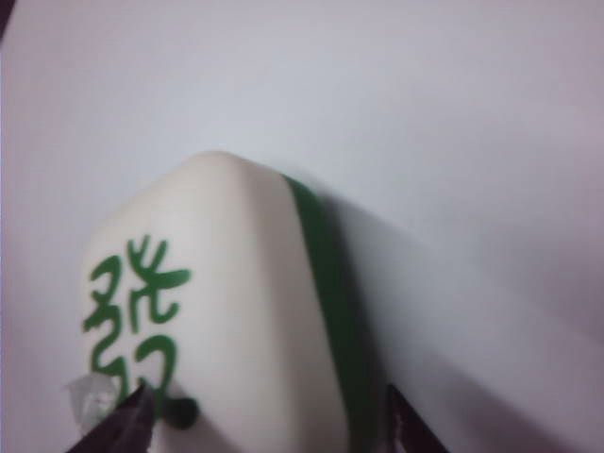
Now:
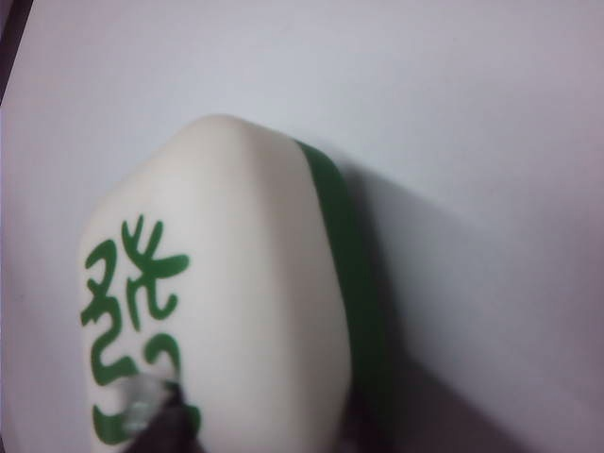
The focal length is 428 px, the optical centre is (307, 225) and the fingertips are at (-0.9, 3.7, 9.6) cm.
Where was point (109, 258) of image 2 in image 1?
[114, 271]
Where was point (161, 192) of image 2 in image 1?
[165, 216]
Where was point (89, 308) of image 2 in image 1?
[91, 316]
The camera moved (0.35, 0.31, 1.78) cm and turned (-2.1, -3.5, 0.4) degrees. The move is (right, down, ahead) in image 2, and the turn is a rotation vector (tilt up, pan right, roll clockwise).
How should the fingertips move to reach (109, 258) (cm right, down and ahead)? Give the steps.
In image 1: (114, 271)
Lens distortion: small
Without the rotation = (114, 271) rotated by (2.1, 3.5, -0.4) degrees = (145, 255)
Disparity in x = 145 - 109 = 36 px
Pixels from centre = 145 - 307 = -162 px
Depth = (focal length × move right - pixels from centre × move ahead) / disparity = (428 × 0.35 - (-162) × 1.78) / 36 = (149.8 - (-288.36)) / 36 = 438.16 / 36 = 12.2 cm
Right of the camera = (x - centre x) × depth / focal length = (109 - 307) × 12.2 / 428 = -5.6 cm
Down from the camera = (y - centre y) × depth / focal length = (258 - 225) × 12.2 / 428 = 0.9 cm
From the fingertips = (right, down, depth) - fingertips = (-5.6, 0.9, 12.2) - (-0.9, 3.7, 9.6) = (-4.7, -2.8, 2.6) cm
Is that point where the fingertips would close? no
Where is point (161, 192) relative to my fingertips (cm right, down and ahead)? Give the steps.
In image 1: (165, 216)
Lens distortion: small
Without the rotation = (165, 216) rotated by (2.1, 3.5, -0.4) degrees = (193, 201)
Disparity in x = 193 - 161 = 32 px
Pixels from centre = 193 - 307 = -114 px
Depth = (focal length × move right - pixels from centre × move ahead) / disparity = (428 × 0.35 - (-114) × 1.78) / 32 = (149.8 - (-202.92)) / 32 = 352.72 / 32 = 11.0 cm
Right of the camera = (x - centre x) × depth / focal length = (161 - 307) × 11.0 / 428 = -3.8 cm
Down from the camera = (y - centre y) × depth / focal length = (192 - 225) × 11.0 / 428 = -0.8 cm
From the fingertips = (right, down, depth) - fingertips = (-3.8, -0.8, 11.0) - (-0.9, 3.7, 9.6) = (-2.9, -4.5, 1.4) cm
Is that point where the fingertips would close? no
